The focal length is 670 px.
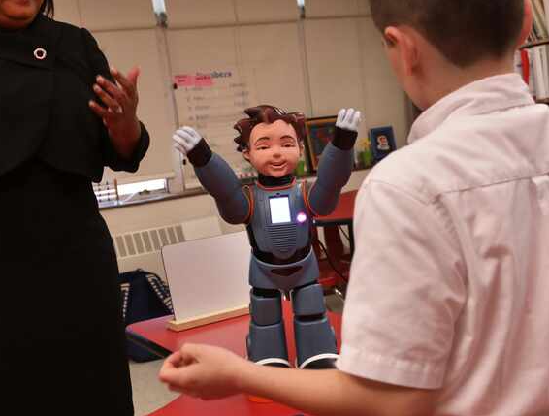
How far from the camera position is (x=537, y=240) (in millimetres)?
665

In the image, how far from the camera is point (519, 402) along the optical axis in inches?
26.1

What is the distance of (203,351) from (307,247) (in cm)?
66

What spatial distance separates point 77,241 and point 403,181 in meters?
0.79

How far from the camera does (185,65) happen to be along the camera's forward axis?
470 centimetres

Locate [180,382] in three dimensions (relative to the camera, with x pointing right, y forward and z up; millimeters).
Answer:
(-96, 690, -179)

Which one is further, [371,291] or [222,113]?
[222,113]

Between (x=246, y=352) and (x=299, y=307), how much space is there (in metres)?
0.21

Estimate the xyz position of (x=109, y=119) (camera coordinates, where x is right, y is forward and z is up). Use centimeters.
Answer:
(-31, 124, 17)

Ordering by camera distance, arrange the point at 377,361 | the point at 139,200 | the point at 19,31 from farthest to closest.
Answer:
the point at 139,200
the point at 19,31
the point at 377,361

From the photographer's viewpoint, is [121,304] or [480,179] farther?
[121,304]

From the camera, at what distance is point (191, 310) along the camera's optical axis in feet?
5.64

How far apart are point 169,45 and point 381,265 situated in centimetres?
428

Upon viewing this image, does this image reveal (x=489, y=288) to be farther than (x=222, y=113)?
No

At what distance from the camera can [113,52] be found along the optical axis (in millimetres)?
4454

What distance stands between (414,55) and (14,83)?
789mm

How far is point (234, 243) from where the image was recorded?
1.75 meters

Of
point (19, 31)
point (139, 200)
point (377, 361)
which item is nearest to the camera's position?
point (377, 361)

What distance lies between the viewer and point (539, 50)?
4.31m

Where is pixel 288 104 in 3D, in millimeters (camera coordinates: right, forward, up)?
(106, 5145, 795)

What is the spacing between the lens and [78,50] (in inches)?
50.7

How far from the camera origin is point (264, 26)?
503 centimetres

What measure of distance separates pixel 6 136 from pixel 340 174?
631 millimetres
